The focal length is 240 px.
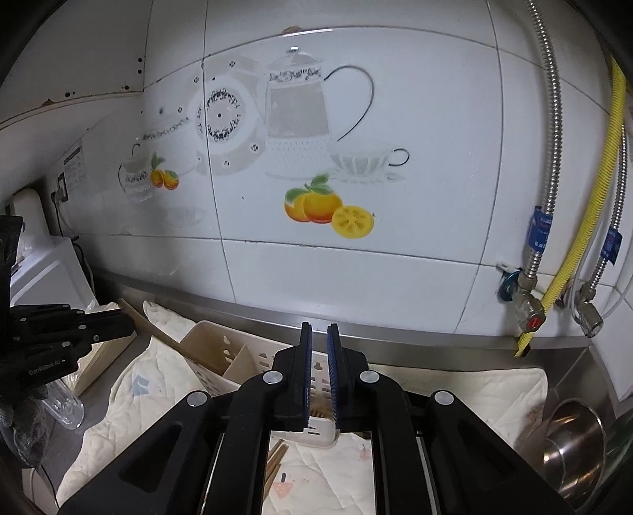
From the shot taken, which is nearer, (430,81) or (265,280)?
(430,81)

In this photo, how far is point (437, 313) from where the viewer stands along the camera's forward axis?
0.284 m

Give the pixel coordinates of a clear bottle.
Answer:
[65, 408]

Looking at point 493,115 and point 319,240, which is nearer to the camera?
point 493,115

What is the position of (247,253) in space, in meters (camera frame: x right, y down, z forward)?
(-0.091, -0.021, 0.316)

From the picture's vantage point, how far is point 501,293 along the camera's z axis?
0.779 feet

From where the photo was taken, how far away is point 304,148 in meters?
0.228

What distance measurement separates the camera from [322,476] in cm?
22.8

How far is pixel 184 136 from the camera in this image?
9.82 inches

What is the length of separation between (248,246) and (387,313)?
200 millimetres

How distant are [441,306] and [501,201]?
15.0 centimetres

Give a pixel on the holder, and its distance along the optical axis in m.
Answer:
[222, 357], 0.309 m

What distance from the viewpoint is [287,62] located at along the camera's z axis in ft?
0.595

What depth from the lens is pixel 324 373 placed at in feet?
0.845

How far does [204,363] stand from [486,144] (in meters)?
0.376

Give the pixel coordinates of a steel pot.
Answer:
(574, 448)

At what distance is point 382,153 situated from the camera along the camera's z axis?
21.2cm

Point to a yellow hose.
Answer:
[570, 254]

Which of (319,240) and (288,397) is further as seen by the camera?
(319,240)

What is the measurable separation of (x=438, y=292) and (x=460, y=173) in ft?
0.471

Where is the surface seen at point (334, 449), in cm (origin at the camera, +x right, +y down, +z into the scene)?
(2.5, 24.2, 26.3)
